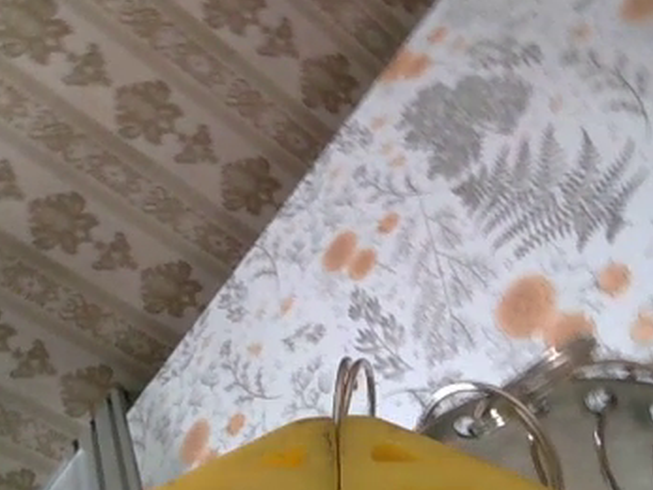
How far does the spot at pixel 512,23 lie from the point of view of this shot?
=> 613 mm
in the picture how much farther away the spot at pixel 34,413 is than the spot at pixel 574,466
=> 444 mm
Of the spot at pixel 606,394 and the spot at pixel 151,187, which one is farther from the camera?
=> the spot at pixel 151,187
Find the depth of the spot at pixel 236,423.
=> 610 mm
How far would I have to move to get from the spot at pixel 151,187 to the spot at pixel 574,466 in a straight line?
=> 532 mm
